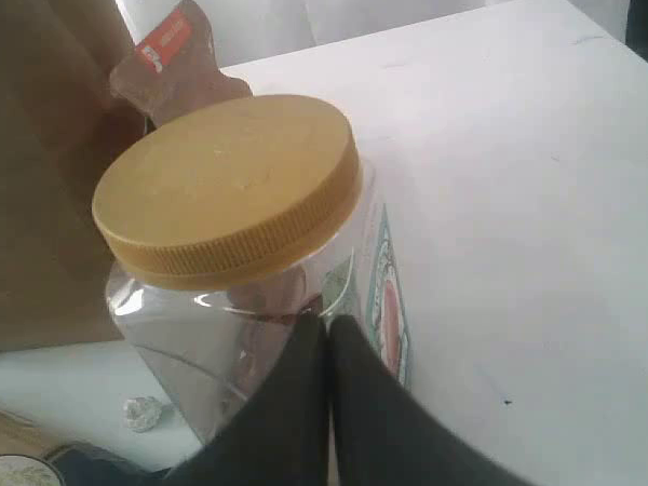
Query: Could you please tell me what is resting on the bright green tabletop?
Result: The tabletop is actually white rather than bright green, and a clear jar with a yellowish lid is among the things on it.
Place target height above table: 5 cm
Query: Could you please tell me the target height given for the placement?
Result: The given target height is 5 cm above the table.
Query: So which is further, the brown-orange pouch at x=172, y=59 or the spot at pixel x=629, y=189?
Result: The spot at pixel x=629, y=189
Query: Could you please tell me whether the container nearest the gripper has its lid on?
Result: Yes, it does.
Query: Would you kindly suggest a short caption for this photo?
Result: Gripper reaching toward a lidded clear jar
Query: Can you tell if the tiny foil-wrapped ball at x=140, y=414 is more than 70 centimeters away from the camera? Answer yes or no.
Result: No
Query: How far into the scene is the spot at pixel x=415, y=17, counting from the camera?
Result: 78.3 centimeters
